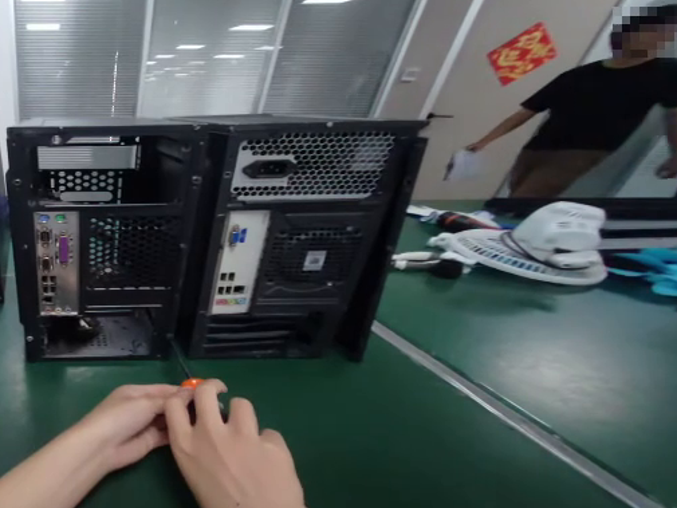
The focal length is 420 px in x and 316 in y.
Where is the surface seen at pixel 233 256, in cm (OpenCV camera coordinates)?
(-8.9, 0.2, 46.5)

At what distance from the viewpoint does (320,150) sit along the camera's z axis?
0.45 meters

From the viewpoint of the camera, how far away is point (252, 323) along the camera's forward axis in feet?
1.75

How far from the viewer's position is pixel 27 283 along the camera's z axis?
353mm

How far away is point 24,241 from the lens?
0.33 meters

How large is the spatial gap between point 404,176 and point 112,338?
389 millimetres

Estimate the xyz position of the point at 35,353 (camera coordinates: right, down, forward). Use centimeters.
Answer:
(-30.4, 15.8, 40.9)

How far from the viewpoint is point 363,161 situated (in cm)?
47.6

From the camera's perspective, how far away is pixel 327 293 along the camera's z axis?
0.55 meters

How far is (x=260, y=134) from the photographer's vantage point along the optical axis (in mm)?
406

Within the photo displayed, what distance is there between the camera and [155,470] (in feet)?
1.09

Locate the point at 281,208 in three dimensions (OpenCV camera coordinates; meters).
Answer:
(-0.045, -0.059, 0.462)

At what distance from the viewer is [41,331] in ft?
1.32

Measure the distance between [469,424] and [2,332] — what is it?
541 mm
